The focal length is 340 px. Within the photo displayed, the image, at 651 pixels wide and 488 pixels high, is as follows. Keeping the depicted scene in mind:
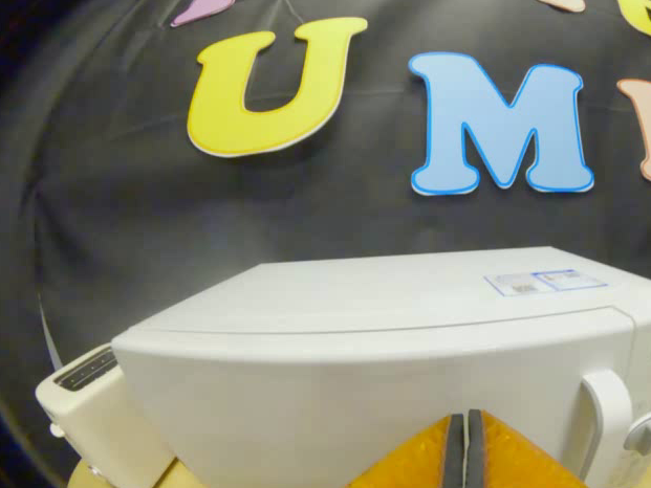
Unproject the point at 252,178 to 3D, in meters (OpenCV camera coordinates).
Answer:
(-0.136, -0.126, 0.576)

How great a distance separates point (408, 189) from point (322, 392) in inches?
17.86

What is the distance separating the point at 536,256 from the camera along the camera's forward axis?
0.319 meters

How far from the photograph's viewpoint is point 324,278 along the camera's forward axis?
340mm

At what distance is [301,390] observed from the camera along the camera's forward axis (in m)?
0.166

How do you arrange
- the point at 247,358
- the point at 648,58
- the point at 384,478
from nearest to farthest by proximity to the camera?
the point at 384,478, the point at 247,358, the point at 648,58

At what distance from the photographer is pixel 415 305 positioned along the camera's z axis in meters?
0.220

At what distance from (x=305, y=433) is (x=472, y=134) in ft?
1.858

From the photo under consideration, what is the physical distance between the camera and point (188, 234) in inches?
23.42

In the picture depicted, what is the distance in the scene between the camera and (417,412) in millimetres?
153

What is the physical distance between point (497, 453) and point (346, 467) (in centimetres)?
11.9

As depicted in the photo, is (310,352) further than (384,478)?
Yes

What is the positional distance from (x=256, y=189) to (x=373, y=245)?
0.235 m

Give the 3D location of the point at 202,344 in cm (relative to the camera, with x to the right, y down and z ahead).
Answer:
(-8.0, 6.4, 18.9)

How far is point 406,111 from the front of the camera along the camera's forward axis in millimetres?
544

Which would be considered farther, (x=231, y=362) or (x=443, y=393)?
(x=231, y=362)

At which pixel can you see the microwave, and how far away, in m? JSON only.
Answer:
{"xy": [409, 374], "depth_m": 0.152}

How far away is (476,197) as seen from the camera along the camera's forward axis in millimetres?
530
